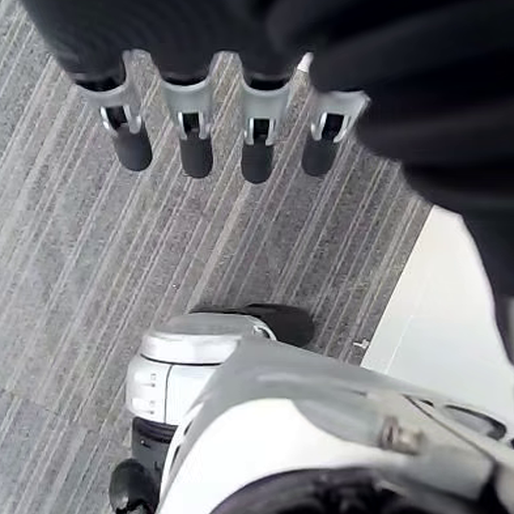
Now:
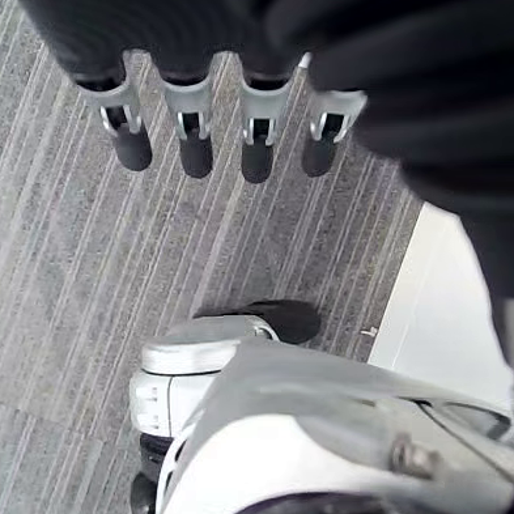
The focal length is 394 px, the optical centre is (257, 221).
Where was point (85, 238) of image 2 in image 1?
[89, 225]
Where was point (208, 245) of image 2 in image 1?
[211, 243]
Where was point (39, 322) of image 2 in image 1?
[35, 304]
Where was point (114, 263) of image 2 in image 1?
[115, 252]
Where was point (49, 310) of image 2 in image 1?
[45, 293]
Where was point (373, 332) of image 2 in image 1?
[364, 345]
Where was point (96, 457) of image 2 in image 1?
[78, 443]
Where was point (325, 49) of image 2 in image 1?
on the gripper
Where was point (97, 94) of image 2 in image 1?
on the gripper
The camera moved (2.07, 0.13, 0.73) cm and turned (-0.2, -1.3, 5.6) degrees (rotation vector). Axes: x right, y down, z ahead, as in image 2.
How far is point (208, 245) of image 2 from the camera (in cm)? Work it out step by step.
Same point in image 1: (211, 243)
Lens distortion: small
Without the rotation = (211, 243) rotated by (0.2, 1.3, -5.6) degrees = (222, 246)
Shift in x = 222 - 208 = 14 px
Pixels from centre = 222 - 257 = -35 px
Depth = (focal length * move right - pixels from centre * move ahead) / shift = (394 * 2.07 - (-35) * 0.73) / 14 = (815.58 - (-25.55)) / 14 = 841.13 / 14 = 60.1 cm
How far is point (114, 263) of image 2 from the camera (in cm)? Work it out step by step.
Same point in image 1: (115, 252)
Lens distortion: small
Without the rotation = (115, 252) rotated by (0.2, 1.3, -5.6) degrees = (129, 264)
Shift in x = 129 - 114 = 15 px
Pixels from centre = 129 - 257 = -128 px
Depth = (focal length * move right - pixels from centre * move ahead) / shift = (394 * 2.07 - (-128) * 0.73) / 15 = (815.58 - (-93.44)) / 15 = 909.02 / 15 = 60.6 cm
